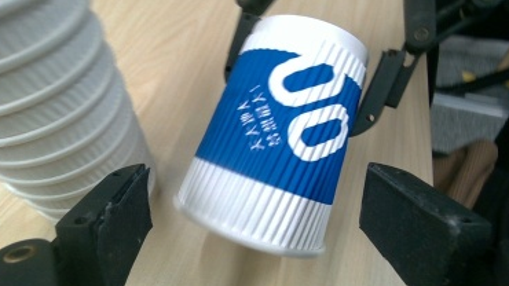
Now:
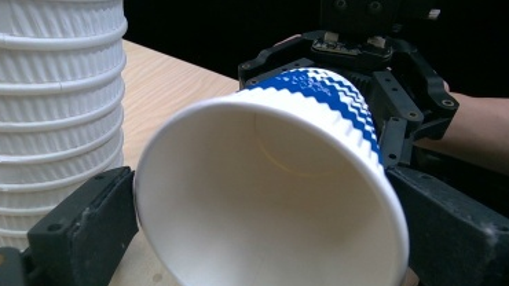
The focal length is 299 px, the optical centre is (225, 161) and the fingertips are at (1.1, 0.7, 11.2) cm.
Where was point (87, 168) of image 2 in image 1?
[94, 127]
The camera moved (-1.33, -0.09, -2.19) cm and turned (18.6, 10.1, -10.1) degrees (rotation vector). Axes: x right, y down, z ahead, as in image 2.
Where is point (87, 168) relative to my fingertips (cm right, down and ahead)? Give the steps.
In image 1: (94, 127)
Lens distortion: small
Without the rotation = (94, 127) rotated by (-18.6, -10.1, 10.1) degrees = (25, 196)
Parallax in x = 25 − 87 = -62 px
Pixels from centre = 25 − 225 = -200 px
Depth = (focal length × move right − pixels from centre × move ahead) ÷ parallax = (299 × (-1.33) − (-200) × (-2.19)) ÷ (-62) = (-397.67 − 438) ÷ (-62) = -835.67 ÷ (-62) = 13.5 cm
Right of the camera = (x − centre x) × depth ÷ focal length = (87 − 225) × 13.5 ÷ 299 = -6.2 cm
Down from the camera = (y − centre y) × depth ÷ focal length = (168 − 161) × 13.5 ÷ 299 = 0.3 cm
Offset = (right, down, depth) − fingertips = (-6.2, 0.3, 13.5) − (1.1, 0.7, 11.2) = (-7.3, -0.4, 2.3) cm
Would closing now pinch that exact spot? no
